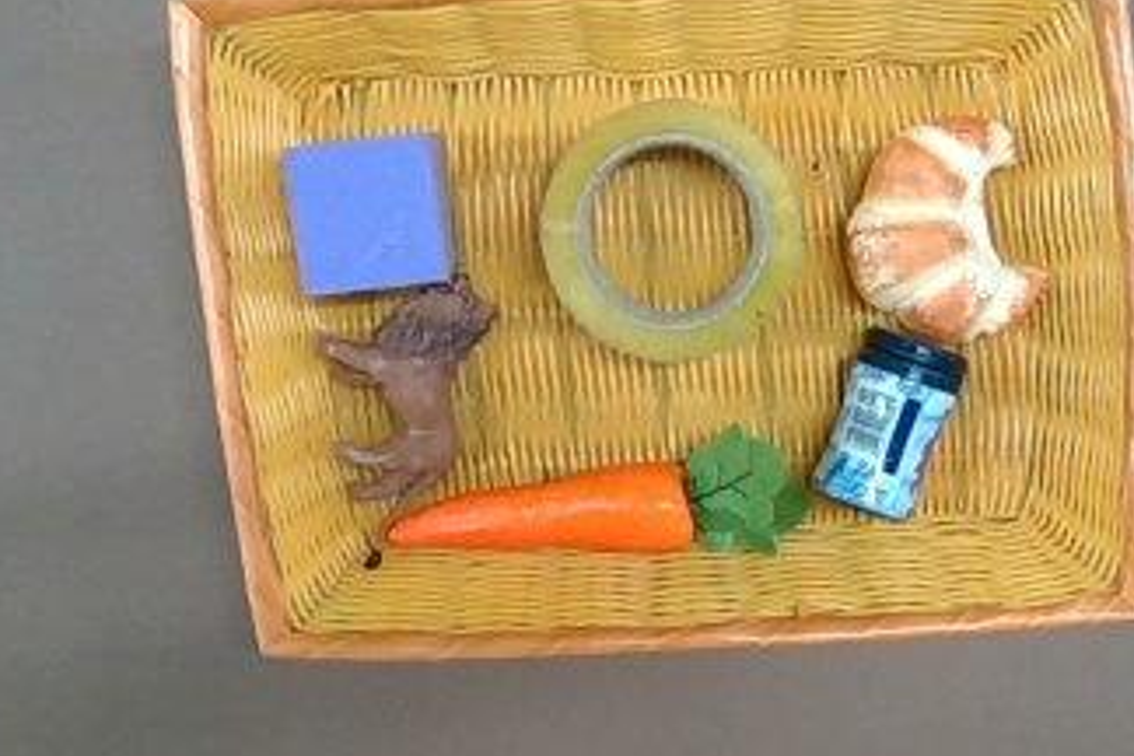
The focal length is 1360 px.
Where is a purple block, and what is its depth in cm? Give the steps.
Pixel: (365, 201)
Edges: (293, 223), (446, 206)
Size in the image = √((446 - 293)² + (223 - 206)²) = 154 px
True size ≈ 6.3 cm
Distance from the camera = focal length × true size / size in the image = 1360 × 6.3 / 154 = 55.6 cm
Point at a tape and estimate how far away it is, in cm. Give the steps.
Pixel: (670, 124)
Edges: (544, 232), (803, 232)
Size in the image = 803 - 544 = 259 px
True size ≈ 11.4 cm
Distance from the camera = focal length × true size / size in the image = 1360 × 11.4 / 259 = 59.9 cm
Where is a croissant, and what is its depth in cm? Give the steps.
Pixel: (925, 264)
Edges: (913, 126), (965, 340)
Size in the image = √((965 - 913)² + (340 - 126)²) = 220 px
True size ≈ 9.5 cm
Distance from the camera = focal length × true size / size in the image = 1360 × 9.5 / 220 = 58.7 cm
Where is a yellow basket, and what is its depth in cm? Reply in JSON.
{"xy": [834, 54], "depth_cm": 60.0}
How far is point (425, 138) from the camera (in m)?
0.551
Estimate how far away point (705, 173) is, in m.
0.619
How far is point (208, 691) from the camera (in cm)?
65.4
